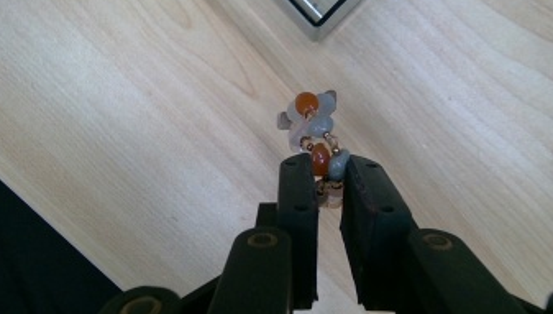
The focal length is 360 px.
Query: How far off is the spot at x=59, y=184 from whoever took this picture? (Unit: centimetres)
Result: around 20.3 cm
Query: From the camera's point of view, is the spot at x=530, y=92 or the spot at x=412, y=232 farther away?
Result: the spot at x=530, y=92
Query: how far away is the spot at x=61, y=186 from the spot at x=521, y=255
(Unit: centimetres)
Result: around 26.2 cm
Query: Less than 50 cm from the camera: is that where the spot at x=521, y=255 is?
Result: yes
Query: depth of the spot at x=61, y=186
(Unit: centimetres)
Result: around 20.3 cm
